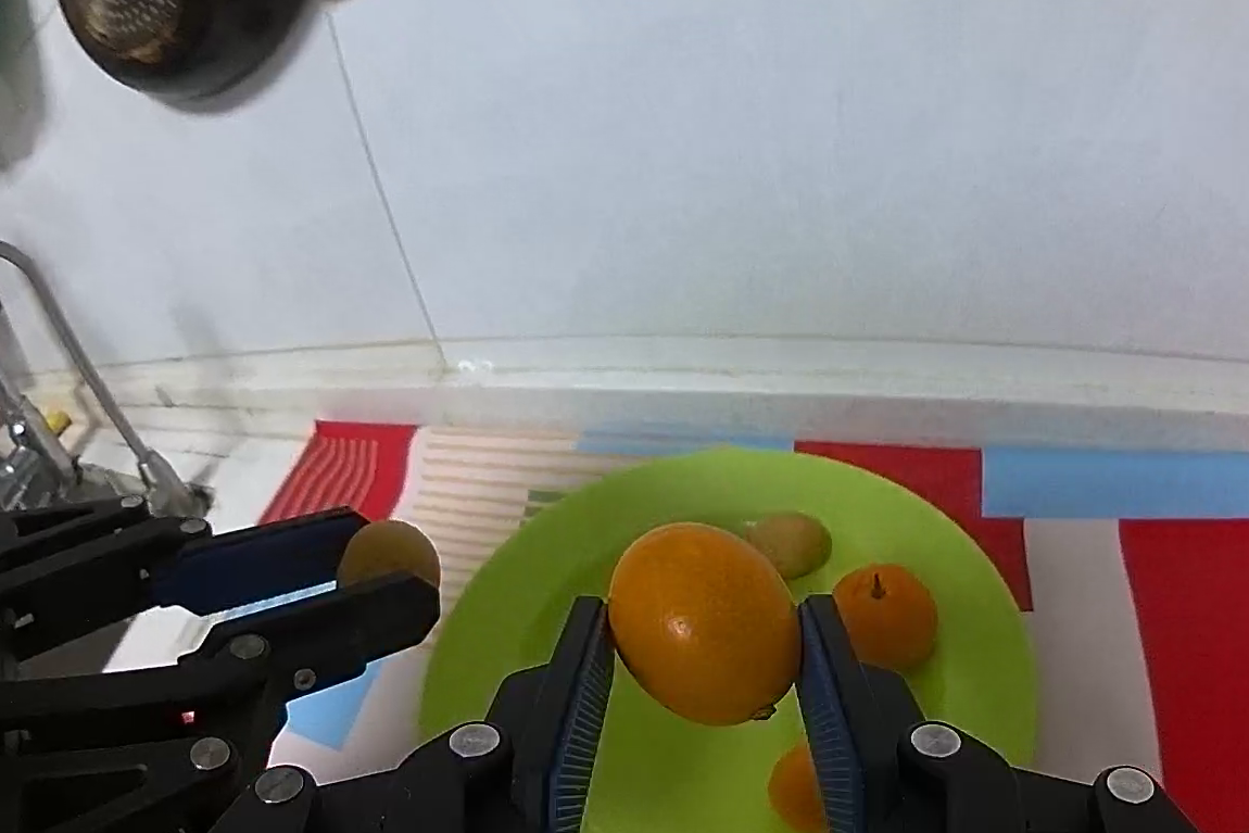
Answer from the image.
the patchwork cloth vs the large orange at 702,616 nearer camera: The large orange
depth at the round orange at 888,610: 208 millimetres
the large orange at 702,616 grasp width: 30 millimetres
